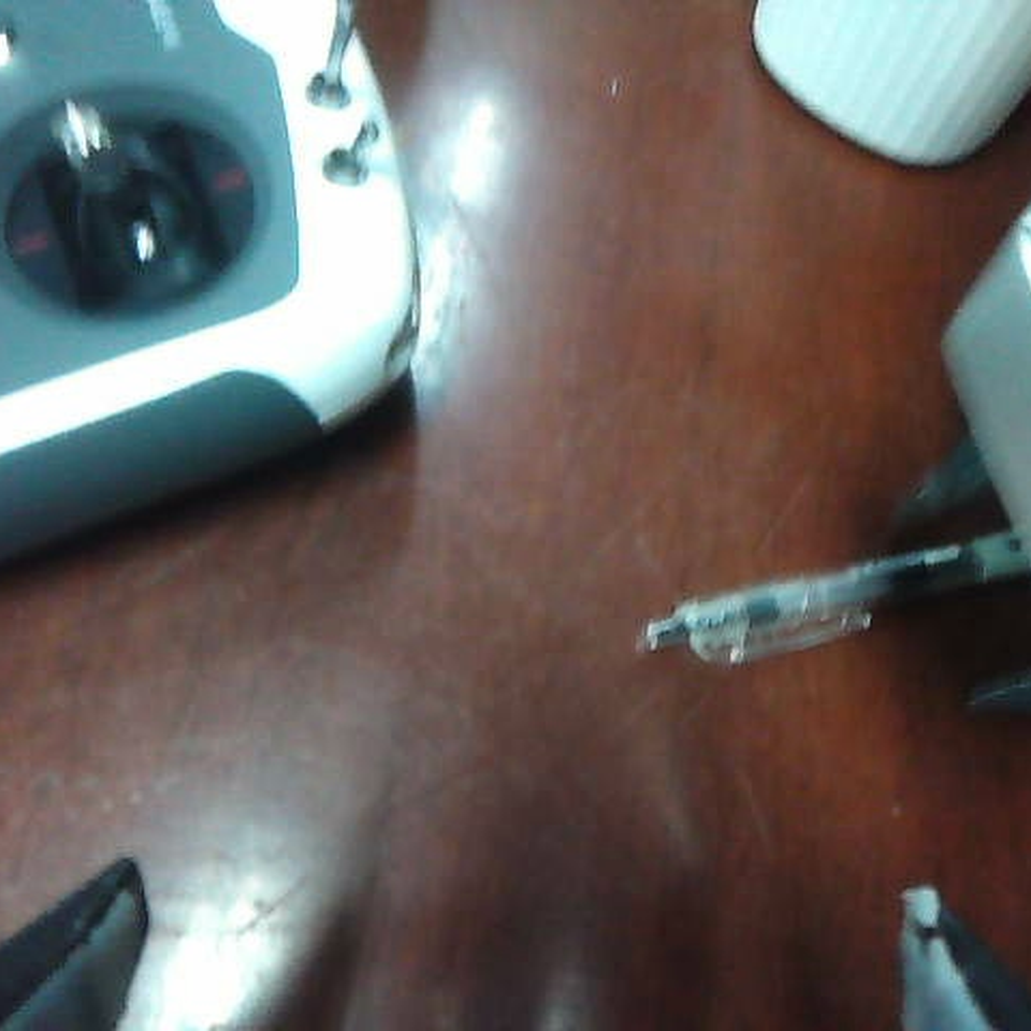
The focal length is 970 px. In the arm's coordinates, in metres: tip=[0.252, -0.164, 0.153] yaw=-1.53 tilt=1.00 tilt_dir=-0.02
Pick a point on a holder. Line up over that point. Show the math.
Holder: pixel (909, 74)
Spot straight below the gripper: (507, 978)
Gap right in the image ≈ 0.093 m
Gap up in the image ≈ 0.228 m
Image right, in the arm's axes = (cos(yaw), sin(yaw)) = (cos(-1.53), sin(-1.53)) = (0.041, -0.999)
Image up, in the arm's axes = (-sin(yaw), cos(yaw)) = (0.999, 0.041)
Move = gap right × image right + gap up × image up = 0.093 × (0.041, -0.999) + 0.228 × (0.999, 0.041) = (0.232, -0.084) m
New position = tip + move = (0.252, -0.164) + (0.232, -0.084) = (0.484, -0.248) m
Length of the move = √(0.232² + (-0.084)²) = 0.247 m
Already lined up (within 0.02 m)? 0.247 ≥ 0.02, so no
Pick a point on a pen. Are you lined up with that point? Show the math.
Pen: pixel (770, 615)
Spot straight below the gripper: (507, 978)
Gap right in the image ≈ 0.057 m
Gap up in the image ≈ 0.081 m
Image right, in the arm's axes = (cos(yaw), sin(yaw)) = (cos(-1.53), sin(-1.53)) = (0.041, -0.999)
Image up, in the arm's axes = (-sin(yaw), cos(yaw)) = (0.999, 0.041)
Move = gap right × image right + gap up × image up = 0.057 × (0.041, -0.999) + 0.081 × (0.999, 0.041) = (0.083, -0.054) m
New position = tip + move = (0.252, -0.164) + (0.083, -0.054) = (0.335, -0.218) m
Length of the move = √(0.083² + (-0.054)²) = 0.099 m
Lined up (within 0.02 m)? 0.099 ≥ 0.02, so no
